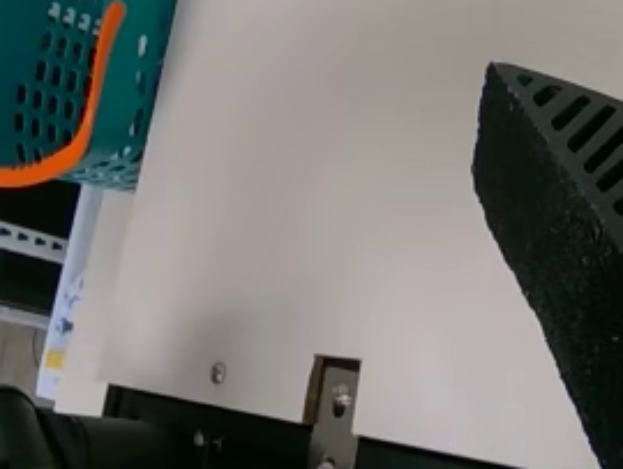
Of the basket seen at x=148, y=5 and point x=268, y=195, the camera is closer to point x=268, y=195.
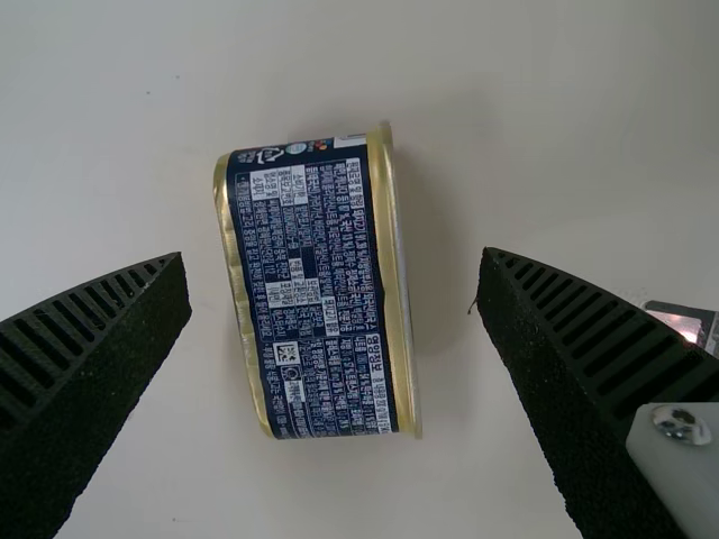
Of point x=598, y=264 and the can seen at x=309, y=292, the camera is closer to the can seen at x=309, y=292.
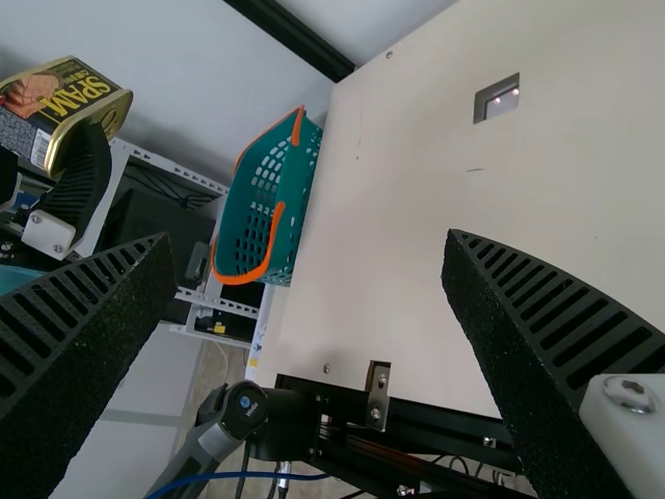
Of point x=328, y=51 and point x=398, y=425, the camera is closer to point x=398, y=425.
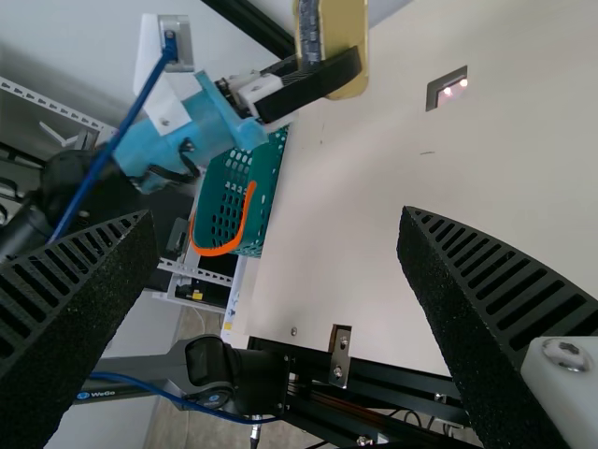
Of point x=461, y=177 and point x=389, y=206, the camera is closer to point x=461, y=177.
